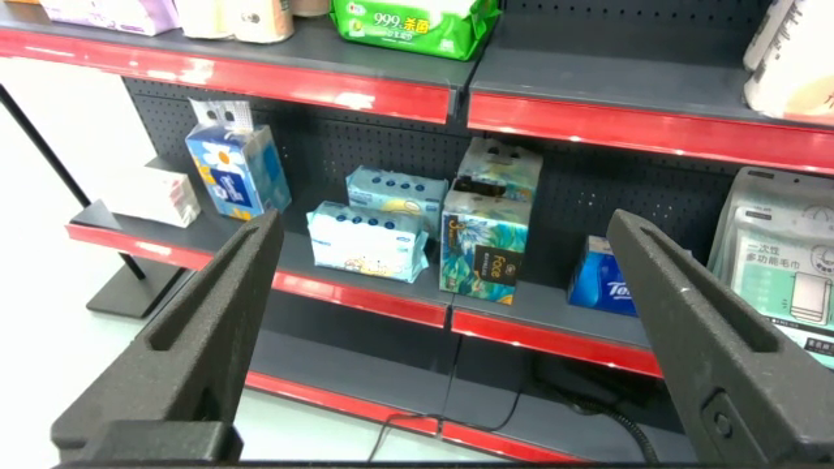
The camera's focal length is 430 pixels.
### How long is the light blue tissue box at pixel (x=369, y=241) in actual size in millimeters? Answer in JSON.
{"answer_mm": 198}

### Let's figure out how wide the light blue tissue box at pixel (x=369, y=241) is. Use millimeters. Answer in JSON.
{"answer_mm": 114}

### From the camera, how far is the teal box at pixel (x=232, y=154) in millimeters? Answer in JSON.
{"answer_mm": 766}

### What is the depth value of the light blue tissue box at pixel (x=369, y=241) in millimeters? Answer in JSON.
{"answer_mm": 728}

